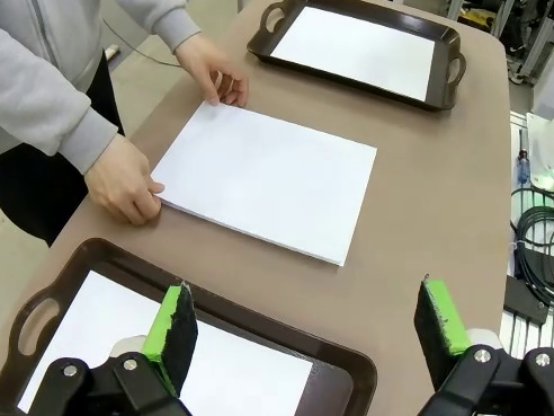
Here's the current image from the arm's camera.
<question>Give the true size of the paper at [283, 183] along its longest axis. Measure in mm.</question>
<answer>about 294mm</answer>
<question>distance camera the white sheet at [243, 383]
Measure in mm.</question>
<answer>about 401mm</answer>
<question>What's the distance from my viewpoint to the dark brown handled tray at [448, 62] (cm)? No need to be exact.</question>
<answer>about 78cm</answer>
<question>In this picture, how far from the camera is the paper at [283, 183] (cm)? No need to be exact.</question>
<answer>about 58cm</answer>
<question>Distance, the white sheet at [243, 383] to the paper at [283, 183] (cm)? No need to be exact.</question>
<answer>about 28cm</answer>
